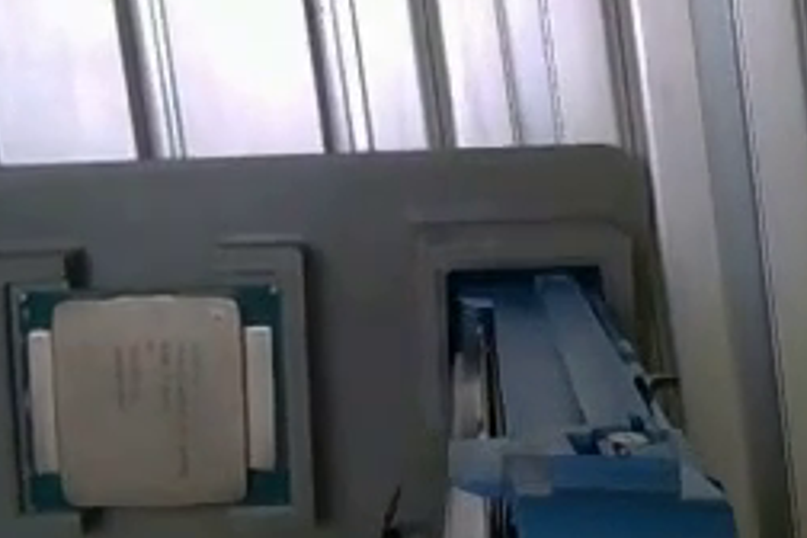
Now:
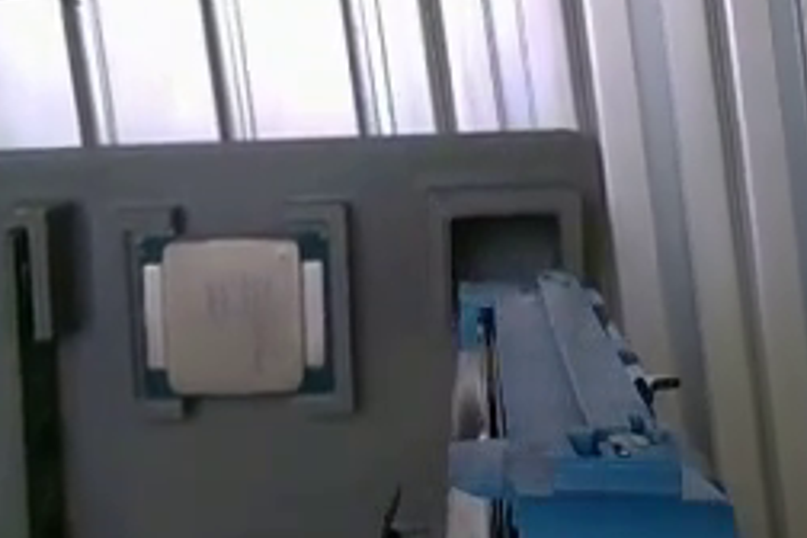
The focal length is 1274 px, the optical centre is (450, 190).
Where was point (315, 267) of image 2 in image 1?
[262, 334]
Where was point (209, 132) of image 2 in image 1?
[124, 150]
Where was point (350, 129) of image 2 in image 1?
[312, 144]
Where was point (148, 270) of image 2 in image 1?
[35, 338]
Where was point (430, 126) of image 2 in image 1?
[420, 140]
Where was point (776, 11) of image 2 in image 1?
out of view
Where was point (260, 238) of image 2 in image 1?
[187, 294]
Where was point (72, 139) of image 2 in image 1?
out of view
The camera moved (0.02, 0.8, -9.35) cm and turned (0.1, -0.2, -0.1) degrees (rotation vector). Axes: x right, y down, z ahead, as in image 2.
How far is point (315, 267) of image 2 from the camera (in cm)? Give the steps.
In image 1: (262, 334)
Lens distortion: small
Without the rotation = (262, 334) rotated by (-0.1, 0.2, 0.1) degrees = (266, 336)
Parallax in y = 336 - 267 = 69 px
Pixels from centre = 336 - 190 = 146 px
Depth = (focal length * move down - pixels from centre * move ahead) / parallax = (1274 * 0.8 - 146 * (-9.35)) / 69 = (1019.2 - (-1365.1)) / 69 = 2384.3 / 69 = 34.6 cm
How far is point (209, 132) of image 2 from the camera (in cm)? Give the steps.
In image 1: (124, 150)
Lens distortion: small
Without the rotation = (124, 150) rotated by (-0.1, 0.2, 0.1) degrees = (129, 152)
Parallax in x = 129 - 209 = -80 px
Pixels from centre = 129 - 450 = -321 px
Depth = (focal length * move right - pixels from centre * move ahead) / parallax = (1274 * 0.02 - (-321) * (-9.35)) / (-80) = (25.48 - 3001.35) / (-80) = -2975.87 / (-80) = 37.2 cm
